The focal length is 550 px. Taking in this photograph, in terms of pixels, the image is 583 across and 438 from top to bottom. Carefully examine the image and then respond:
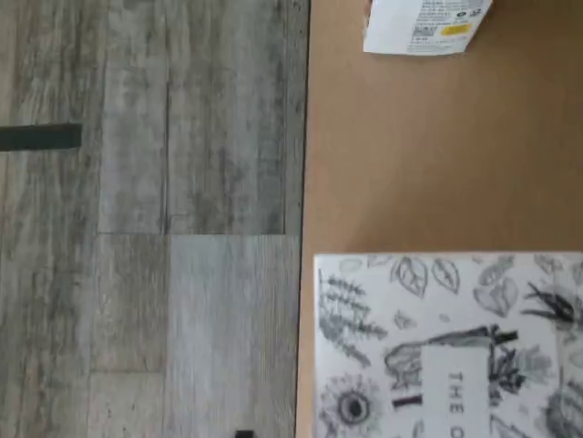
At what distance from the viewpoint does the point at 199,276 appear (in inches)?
15.37

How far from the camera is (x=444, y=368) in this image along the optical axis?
0.410 feet

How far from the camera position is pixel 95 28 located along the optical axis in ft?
1.353

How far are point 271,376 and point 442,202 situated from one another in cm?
16.9

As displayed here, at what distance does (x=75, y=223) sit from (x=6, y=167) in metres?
0.067

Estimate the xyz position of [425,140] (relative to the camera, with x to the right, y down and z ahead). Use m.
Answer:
(0.073, -0.051, 0.317)

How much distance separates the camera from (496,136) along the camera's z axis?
0.315 m

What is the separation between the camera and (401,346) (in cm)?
12.7

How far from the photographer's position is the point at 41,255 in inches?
15.65

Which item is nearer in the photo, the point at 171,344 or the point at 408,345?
the point at 408,345

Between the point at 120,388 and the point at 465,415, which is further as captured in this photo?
the point at 120,388

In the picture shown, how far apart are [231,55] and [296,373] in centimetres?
23.4

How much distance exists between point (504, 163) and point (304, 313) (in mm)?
141

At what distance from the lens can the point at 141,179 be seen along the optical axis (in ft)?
1.309

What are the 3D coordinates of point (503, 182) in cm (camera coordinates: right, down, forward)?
(11.6, -2.6, 31.2)

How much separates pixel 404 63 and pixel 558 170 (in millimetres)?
106

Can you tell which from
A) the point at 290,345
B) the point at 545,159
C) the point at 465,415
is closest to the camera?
the point at 465,415

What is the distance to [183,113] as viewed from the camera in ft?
1.321

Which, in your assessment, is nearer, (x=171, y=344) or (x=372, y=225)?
(x=372, y=225)

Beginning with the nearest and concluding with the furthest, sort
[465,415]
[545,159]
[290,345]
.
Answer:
[465,415] < [545,159] < [290,345]

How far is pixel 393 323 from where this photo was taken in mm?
128

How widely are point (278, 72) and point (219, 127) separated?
0.192ft

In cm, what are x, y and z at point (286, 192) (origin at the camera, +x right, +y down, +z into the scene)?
(-0.9, -2.6, 39.3)
